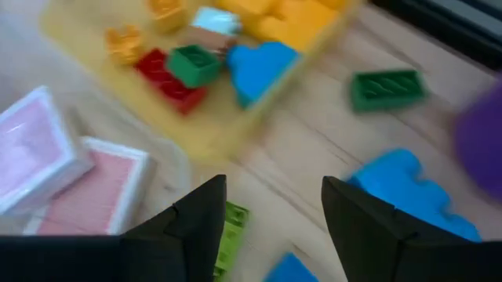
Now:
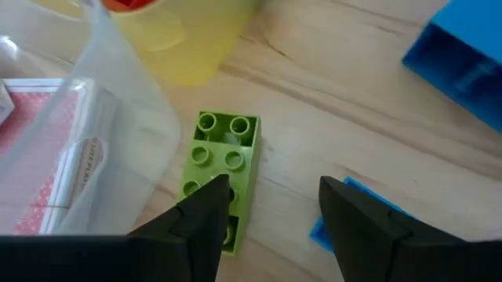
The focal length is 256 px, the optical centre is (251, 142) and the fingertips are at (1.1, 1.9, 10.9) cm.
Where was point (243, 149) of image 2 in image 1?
[237, 228]
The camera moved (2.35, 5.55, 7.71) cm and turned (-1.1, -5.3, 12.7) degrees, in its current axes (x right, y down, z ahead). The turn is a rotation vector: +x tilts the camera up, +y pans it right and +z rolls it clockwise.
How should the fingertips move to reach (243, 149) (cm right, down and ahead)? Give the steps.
Same point in image 1: (237, 228)
Lens distortion: small
Corrected for the turn = (237, 228) rotated by (1.1, 5.3, -12.7) degrees = (279, 221)
Disparity in y = 221 - 149 = 72 px
Pixels from centre = 221 - 142 = 79 px
Depth = (focal length · move down - pixels from centre · move ahead) / disparity = (256 · 5.55 - 79 · 7.71) / 72 = (1420.8 - 609.09) / 72 = 811.71 / 72 = 11.3 cm
Right of the camera = (x - centre x) · depth / focal length = (243 - 251) · 11.3 / 256 = -0.4 cm
Down from the camera = (y - centre y) · depth / focal length = (149 - 142) · 11.3 / 256 = 0.3 cm
Offset = (right, down, depth) - fingertips = (-0.4, 0.3, 11.3) - (1.1, 1.9, 10.9) = (-1.5, -1.6, 0.4) cm
Between the fingers? maybe
